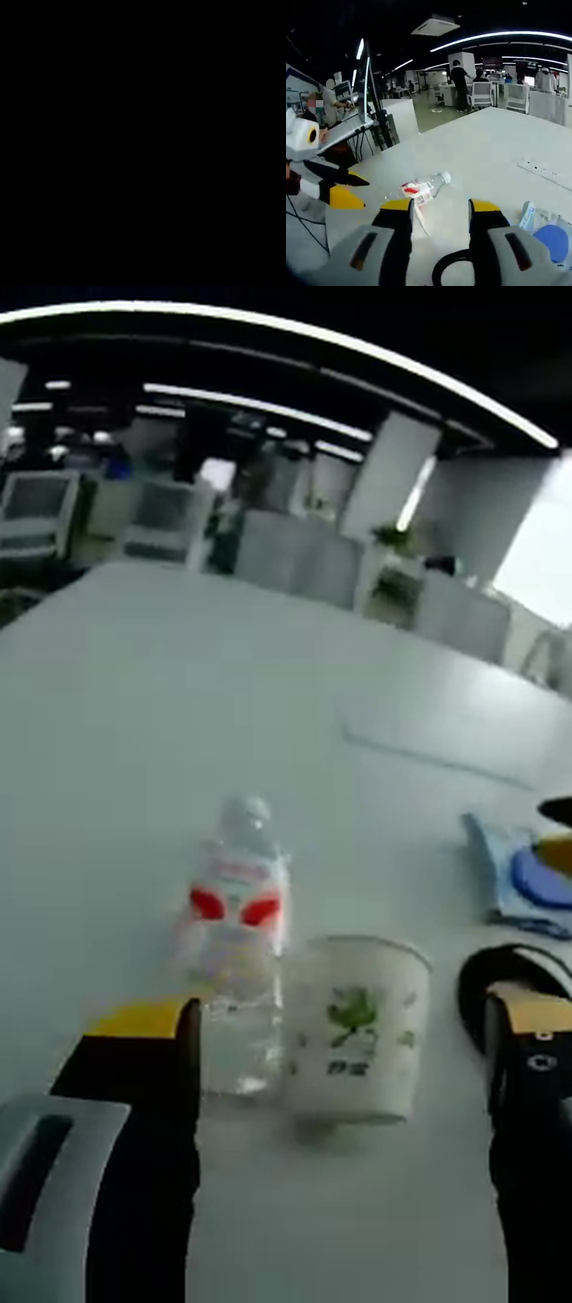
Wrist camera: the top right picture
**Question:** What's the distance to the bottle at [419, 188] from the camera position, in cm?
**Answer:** It's roughly 24.6 cm from the lens.

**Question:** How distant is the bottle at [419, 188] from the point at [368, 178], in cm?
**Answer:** About 23.1 cm, straight-line.

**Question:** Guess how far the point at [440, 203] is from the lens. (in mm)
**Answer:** Close to 263 mm.

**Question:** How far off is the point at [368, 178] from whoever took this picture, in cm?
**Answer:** Depth: 37.9 cm.

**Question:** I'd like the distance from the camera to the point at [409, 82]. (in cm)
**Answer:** Its depth is about 517.7 cm.

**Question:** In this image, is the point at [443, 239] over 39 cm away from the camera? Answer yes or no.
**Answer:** No.

